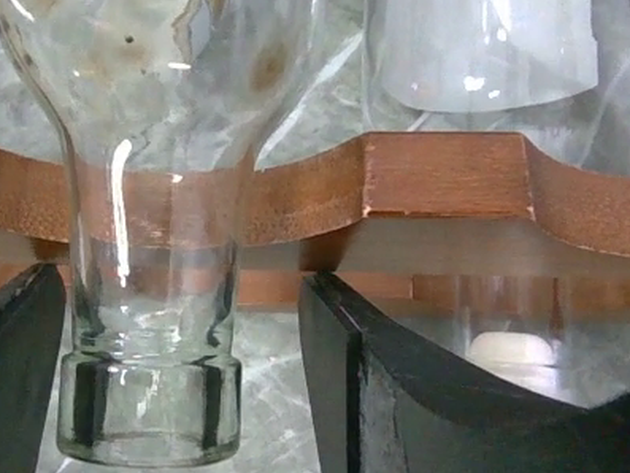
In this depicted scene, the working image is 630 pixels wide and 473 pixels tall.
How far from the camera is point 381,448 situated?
85mm

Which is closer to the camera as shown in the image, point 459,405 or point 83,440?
point 459,405

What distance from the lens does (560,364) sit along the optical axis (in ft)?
0.669

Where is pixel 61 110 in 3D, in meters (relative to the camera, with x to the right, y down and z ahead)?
(-0.042, -0.021, 0.107)

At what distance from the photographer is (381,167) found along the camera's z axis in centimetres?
11.9

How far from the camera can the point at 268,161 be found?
0.881 ft

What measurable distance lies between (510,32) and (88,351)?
0.582 ft

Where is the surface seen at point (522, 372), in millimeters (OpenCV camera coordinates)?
(55, 36, 199)

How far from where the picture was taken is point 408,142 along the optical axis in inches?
4.81

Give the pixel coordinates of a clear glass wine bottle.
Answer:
[149,216]

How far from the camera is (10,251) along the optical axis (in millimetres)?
133

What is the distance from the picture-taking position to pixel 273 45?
0.367 feet

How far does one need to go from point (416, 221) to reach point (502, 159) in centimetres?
1.9

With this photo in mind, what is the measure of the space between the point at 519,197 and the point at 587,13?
0.154 metres

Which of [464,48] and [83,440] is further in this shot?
[464,48]

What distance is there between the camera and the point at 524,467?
0.051 m

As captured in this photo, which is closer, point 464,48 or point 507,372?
point 507,372

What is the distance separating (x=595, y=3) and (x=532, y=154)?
0.148 metres
